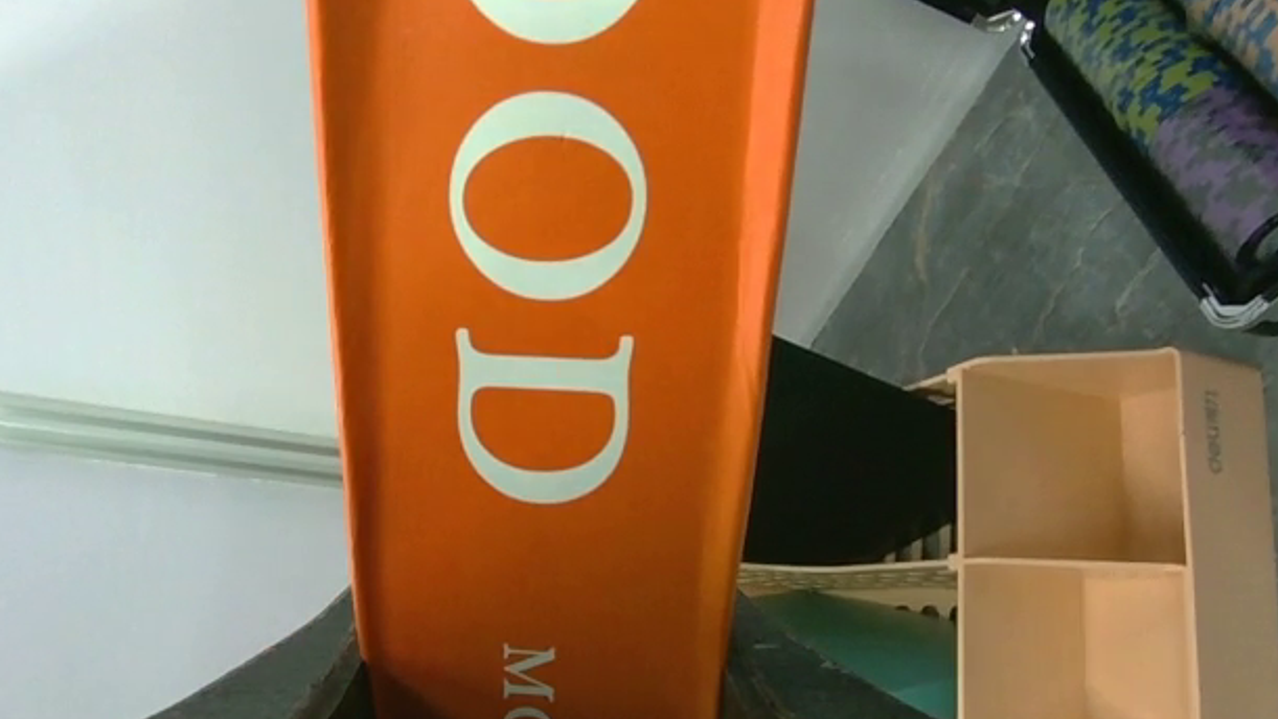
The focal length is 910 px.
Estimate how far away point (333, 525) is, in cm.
73.1
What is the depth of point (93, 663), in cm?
60.7
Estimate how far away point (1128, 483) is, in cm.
39.1
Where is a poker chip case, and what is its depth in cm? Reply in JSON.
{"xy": [1230, 59], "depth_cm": 34.7}
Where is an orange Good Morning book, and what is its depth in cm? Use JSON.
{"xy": [559, 84], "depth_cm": 7.2}
